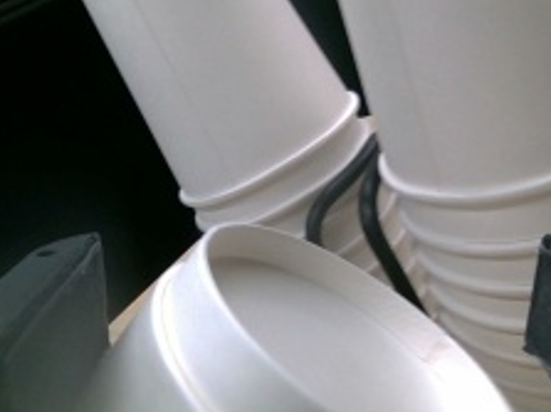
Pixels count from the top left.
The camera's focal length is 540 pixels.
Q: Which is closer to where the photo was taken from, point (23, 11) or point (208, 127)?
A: Checking point (23, 11) against point (208, 127), the one with less depth is point (208, 127).
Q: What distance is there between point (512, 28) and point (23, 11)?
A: Measured point to point, point (512, 28) and point (23, 11) are 125.8 centimeters apart.
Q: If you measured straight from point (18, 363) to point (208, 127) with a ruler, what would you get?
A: The distance of point (18, 363) from point (208, 127) is about 14.3 centimeters.
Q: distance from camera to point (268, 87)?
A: The camera depth at point (268, 87) is 19.6 centimeters.
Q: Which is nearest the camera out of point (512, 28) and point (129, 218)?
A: In the comparison between point (512, 28) and point (129, 218), the closer to the camera is point (512, 28).
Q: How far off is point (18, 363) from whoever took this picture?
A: Point (18, 363) has a depth from the camera of 6.5 centimeters.
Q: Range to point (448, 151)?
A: From the viewpoint of this photo, point (448, 151) is 14.1 centimeters away.
